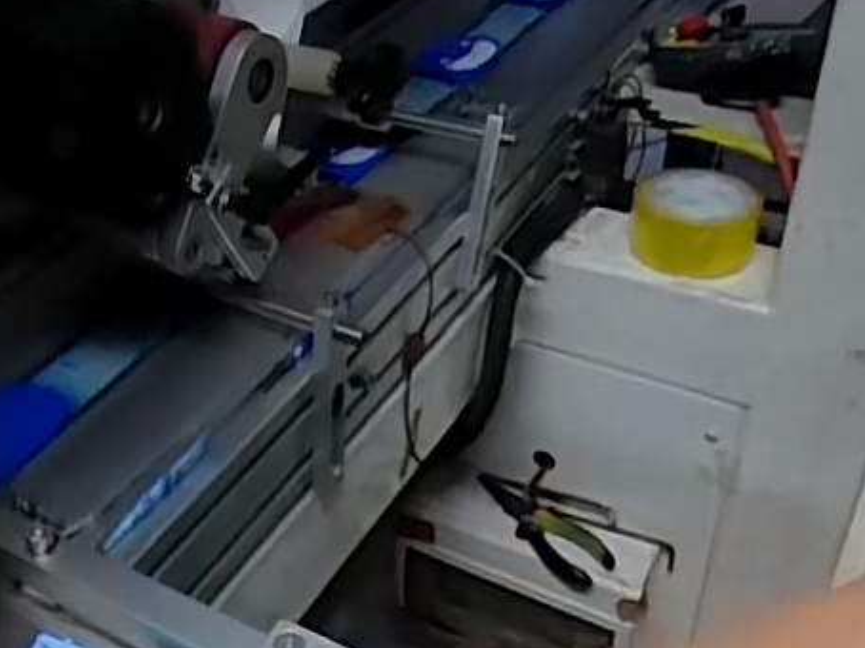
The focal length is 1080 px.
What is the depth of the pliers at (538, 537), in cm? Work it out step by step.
Opposite edges: (480, 474), (592, 588)
True span parallel to the image plane ≈ 15.5 cm
Span in pixels = √((592 - 480)² + (588 - 474)²) = 160 px
Distance = focal length × true span / span in pixels = 1080 × 15.5 / 160 = 104.6 cm
